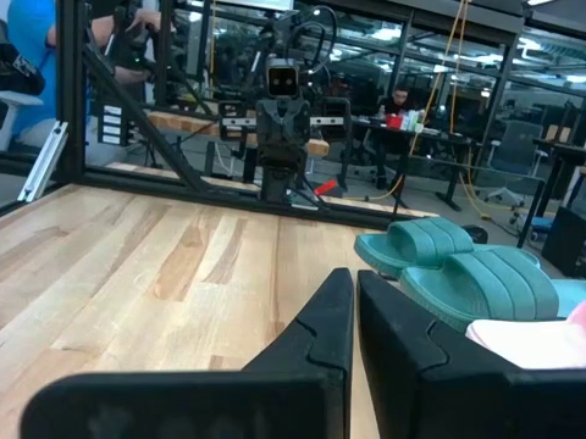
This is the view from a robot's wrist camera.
<question>Along the viewing direction, how far away is the spot at 490,61?</question>
<answer>Approx. 4.52 m.</answer>
<question>From where this photo was taken, how far away is the spot at 17,385?</question>
<answer>Approx. 0.30 m.</answer>
<question>i need the depth for the spot at 47,187</question>
<answer>Approx. 0.69 m.</answer>
<question>The spot at 350,33 is less than 6.7 m from camera, true?</question>
<answer>Yes.</answer>
<question>At what distance from the camera does the spot at 480,20 appear?</question>
<answer>Approx. 4.47 m.</answer>
<question>Guess how far the spot at 377,88 is from the lens.</question>
<answer>Approx. 4.70 m.</answer>
<question>How far away does the spot at 387,73 sit from the point where this was shot?</question>
<answer>Approx. 4.64 m.</answer>
<question>Find the distance between the spot at 350,33 and the spot at 377,88.</question>
<answer>Approx. 0.70 m.</answer>
